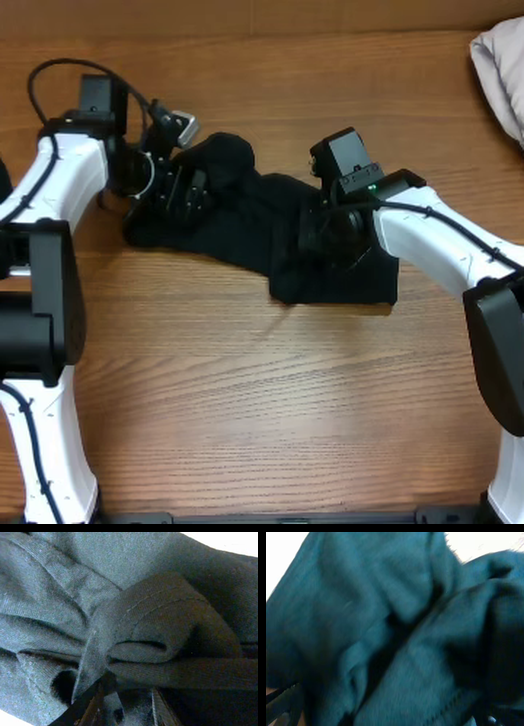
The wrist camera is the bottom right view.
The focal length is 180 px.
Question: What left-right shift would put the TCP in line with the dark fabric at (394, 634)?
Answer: right by 0.4 centimeters

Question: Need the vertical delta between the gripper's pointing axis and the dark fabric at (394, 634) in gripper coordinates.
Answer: up by 1.7 centimeters

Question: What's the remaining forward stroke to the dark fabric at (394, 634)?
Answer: 3.5 centimeters

